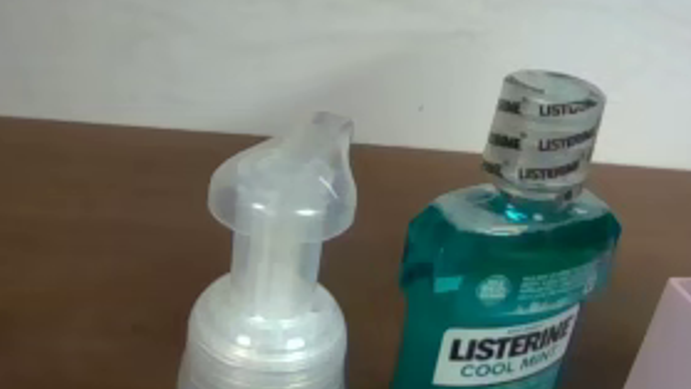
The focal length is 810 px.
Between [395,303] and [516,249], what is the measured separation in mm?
202

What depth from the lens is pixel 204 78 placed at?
23.85 inches

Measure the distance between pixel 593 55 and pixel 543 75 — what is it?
0.39 metres

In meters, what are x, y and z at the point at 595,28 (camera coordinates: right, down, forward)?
(0.183, -0.122, 0.613)

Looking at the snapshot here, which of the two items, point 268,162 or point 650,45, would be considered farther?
point 650,45

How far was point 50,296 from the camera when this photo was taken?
0.41m

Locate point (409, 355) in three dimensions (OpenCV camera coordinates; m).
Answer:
(0.022, 0.056, 0.280)

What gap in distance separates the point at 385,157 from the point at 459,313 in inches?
14.52

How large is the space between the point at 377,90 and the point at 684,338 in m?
0.36

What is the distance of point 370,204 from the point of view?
0.55m

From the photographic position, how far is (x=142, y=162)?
56.7 centimetres

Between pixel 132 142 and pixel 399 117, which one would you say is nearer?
pixel 132 142

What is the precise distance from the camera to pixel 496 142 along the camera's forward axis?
0.26 metres

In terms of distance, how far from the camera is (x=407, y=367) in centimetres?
28.4

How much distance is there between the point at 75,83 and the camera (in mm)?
599

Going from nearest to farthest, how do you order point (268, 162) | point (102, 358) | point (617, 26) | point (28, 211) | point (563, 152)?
point (268, 162) < point (563, 152) < point (102, 358) < point (28, 211) < point (617, 26)

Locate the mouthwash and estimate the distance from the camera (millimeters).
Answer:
(494, 345), 268 millimeters

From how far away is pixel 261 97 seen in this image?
0.62 metres
